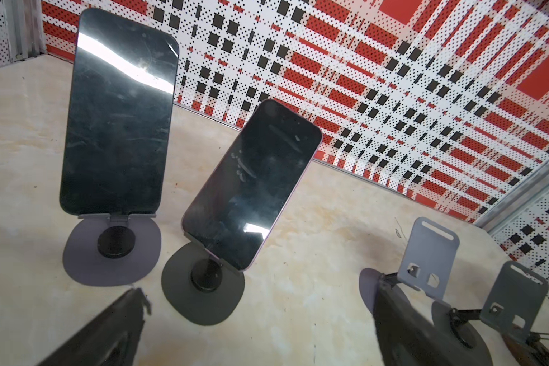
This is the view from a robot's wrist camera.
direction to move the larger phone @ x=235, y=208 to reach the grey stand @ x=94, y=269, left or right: left
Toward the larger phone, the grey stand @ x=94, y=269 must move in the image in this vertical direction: up.
